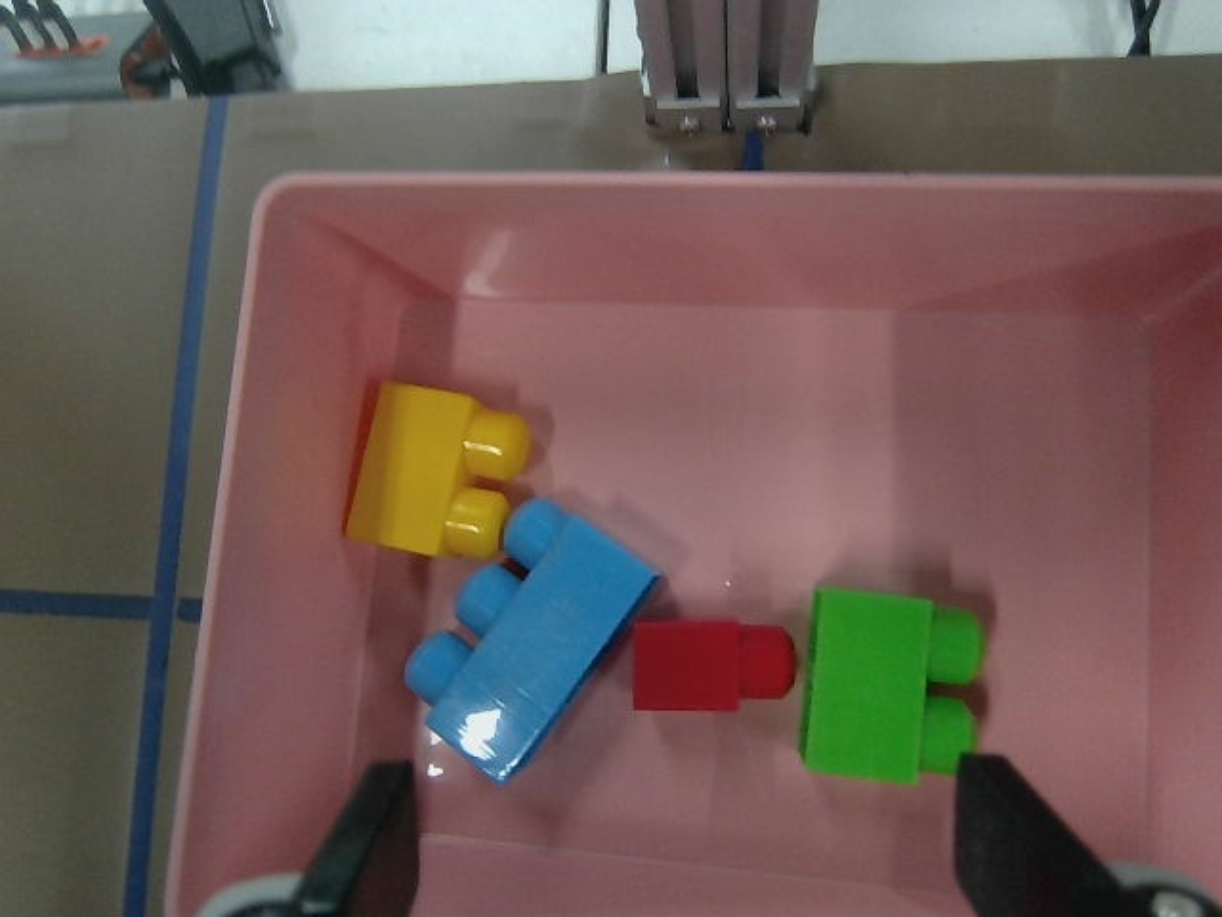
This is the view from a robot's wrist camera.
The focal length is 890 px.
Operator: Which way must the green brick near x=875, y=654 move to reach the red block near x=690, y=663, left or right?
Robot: Left
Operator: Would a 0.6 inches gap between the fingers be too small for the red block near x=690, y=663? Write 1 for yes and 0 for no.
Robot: 1
